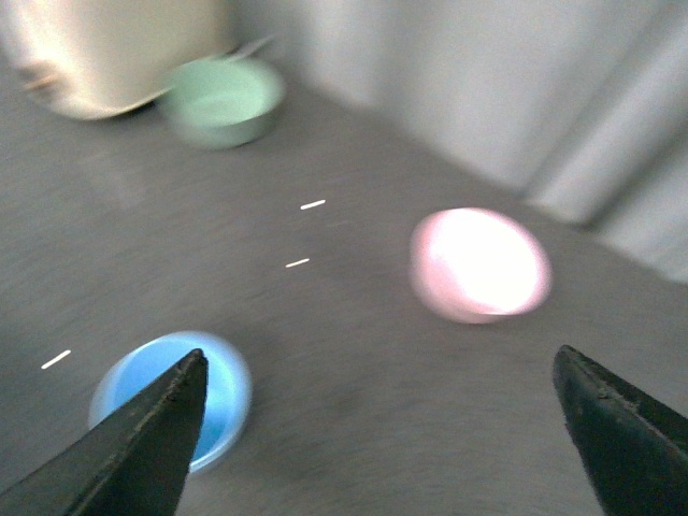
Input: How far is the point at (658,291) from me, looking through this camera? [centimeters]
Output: 48
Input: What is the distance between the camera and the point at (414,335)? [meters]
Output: 0.40
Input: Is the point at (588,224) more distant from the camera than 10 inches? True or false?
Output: True.
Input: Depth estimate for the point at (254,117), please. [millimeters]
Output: 472
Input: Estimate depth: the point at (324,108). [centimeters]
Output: 57
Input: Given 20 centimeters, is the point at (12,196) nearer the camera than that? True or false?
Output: False.
